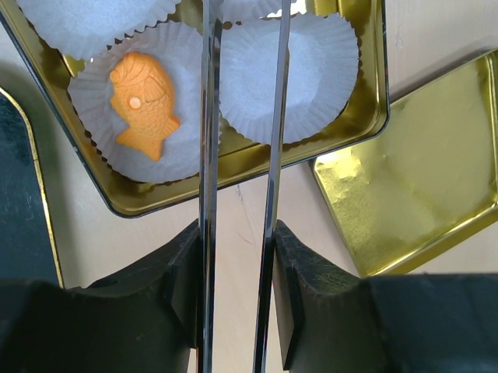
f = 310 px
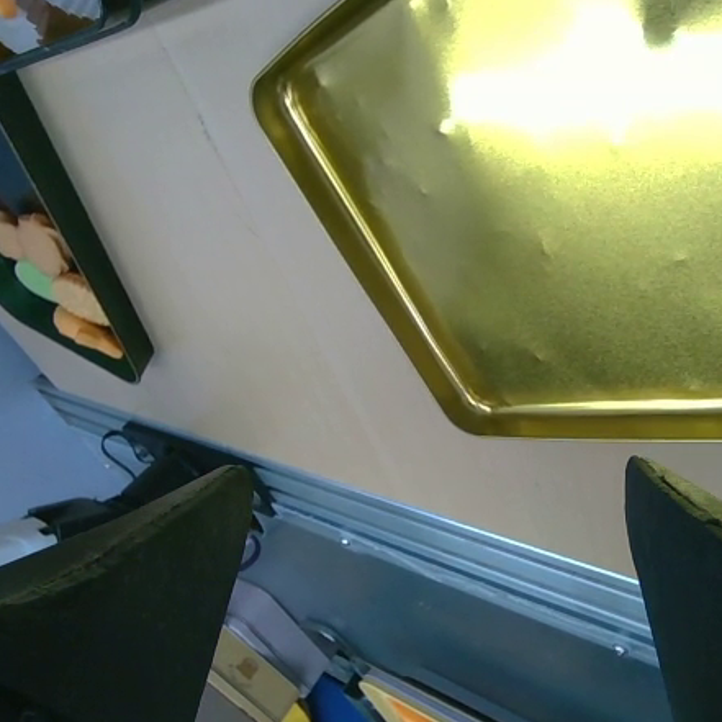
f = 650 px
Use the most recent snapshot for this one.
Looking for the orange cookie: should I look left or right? left
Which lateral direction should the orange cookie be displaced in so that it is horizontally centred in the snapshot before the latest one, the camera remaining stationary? right
